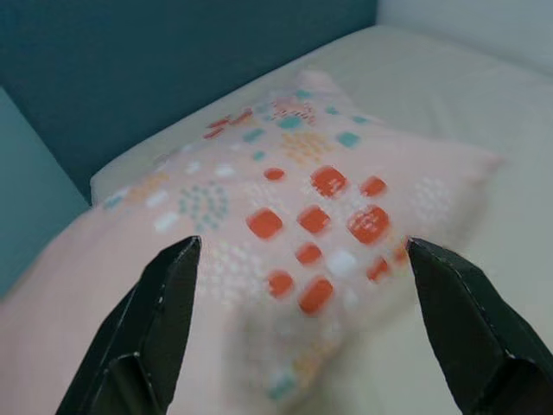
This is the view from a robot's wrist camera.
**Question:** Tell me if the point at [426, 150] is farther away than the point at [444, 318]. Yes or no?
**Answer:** yes

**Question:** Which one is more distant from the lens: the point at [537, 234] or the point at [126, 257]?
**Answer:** the point at [537, 234]

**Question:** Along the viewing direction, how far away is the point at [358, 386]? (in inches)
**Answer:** approximately 13.0 inches

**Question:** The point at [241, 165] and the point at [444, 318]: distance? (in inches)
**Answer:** approximately 10.6 inches

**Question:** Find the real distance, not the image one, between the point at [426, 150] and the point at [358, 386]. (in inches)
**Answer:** approximately 9.6 inches

